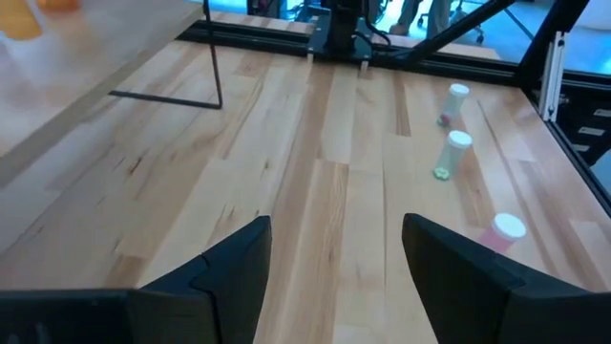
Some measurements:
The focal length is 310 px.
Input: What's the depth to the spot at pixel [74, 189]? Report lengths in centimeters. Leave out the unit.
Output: 34.0
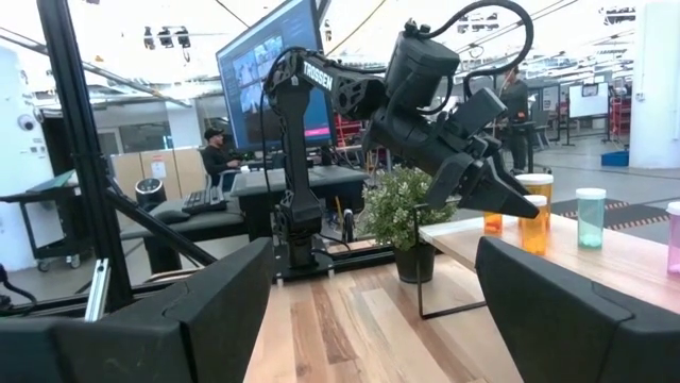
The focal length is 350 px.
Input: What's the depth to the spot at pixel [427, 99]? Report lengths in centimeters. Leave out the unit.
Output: 38.6
